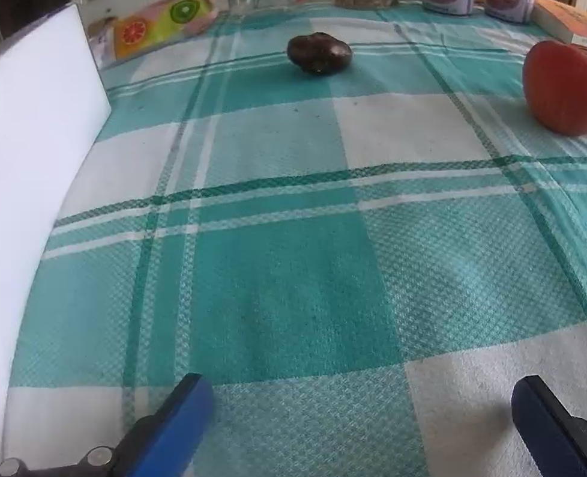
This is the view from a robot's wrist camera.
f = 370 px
Where along the depth axis is the point at 157,194, counting from the camera? Give it in cm. Reply in plain English.
Answer:
From where the picture was taken, the point at 157,194 is about 18.6 cm away.
For this image, determine the depth of the fruit-print pack. Give it in cm. Reply in plain English.
Answer:
In camera coordinates, the fruit-print pack has a depth of 34.4 cm.
What's the depth of the dark brown fruit in this frame? Give it in cm. Reply in plain English.
Answer:
The image puts the dark brown fruit at a depth of 23.3 cm.
Report the depth value at the red apple. Give it in cm. Reply in plain English.
Answer:
The distance between the lens and the red apple is 16.2 cm.
